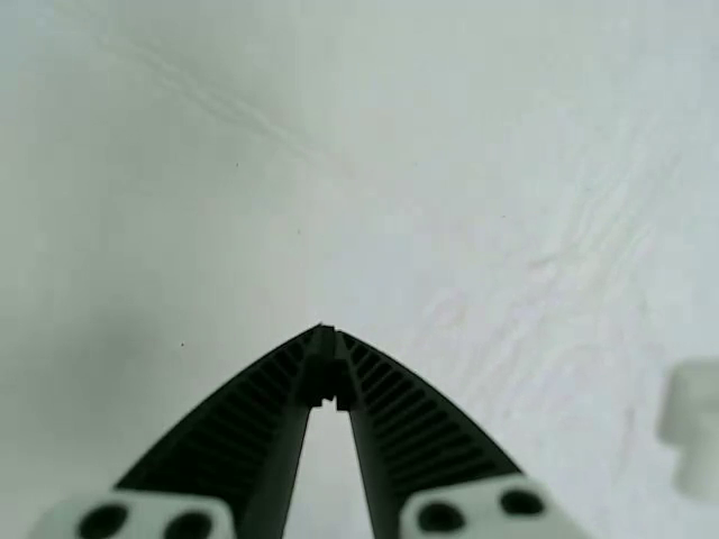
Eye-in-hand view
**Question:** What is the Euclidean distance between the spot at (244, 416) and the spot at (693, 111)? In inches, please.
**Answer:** about 9 in

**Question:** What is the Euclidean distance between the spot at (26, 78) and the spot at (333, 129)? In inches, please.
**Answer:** about 6 in

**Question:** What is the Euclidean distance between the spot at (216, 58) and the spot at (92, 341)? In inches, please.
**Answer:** about 6 in

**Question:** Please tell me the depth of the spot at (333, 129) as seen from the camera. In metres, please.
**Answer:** about 0.23 m

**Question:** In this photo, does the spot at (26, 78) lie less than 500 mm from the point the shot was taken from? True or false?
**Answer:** true

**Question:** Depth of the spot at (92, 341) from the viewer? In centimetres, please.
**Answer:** about 23 cm

